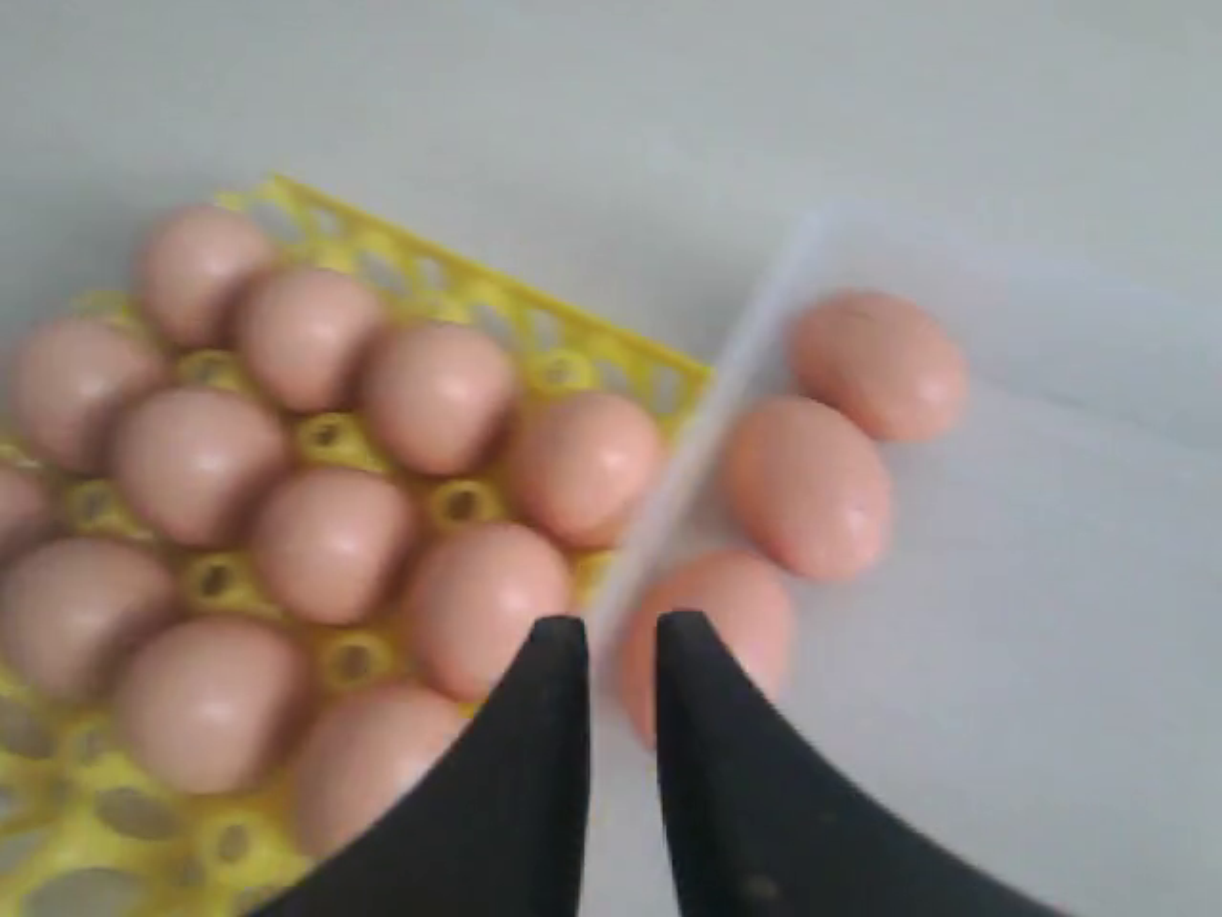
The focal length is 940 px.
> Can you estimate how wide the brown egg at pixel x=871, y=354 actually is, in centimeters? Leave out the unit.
3.9
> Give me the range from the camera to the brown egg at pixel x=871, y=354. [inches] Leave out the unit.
10.8
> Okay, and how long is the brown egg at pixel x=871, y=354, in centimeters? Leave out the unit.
5.5
